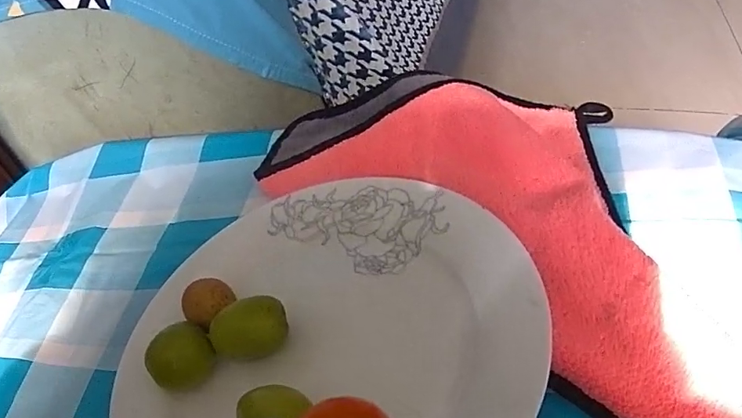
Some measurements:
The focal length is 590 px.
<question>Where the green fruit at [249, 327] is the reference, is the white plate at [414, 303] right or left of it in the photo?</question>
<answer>Right</answer>
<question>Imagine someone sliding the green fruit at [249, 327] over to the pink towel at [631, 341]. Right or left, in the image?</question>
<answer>Right</answer>
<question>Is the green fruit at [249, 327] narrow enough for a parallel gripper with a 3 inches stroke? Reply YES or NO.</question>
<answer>YES</answer>
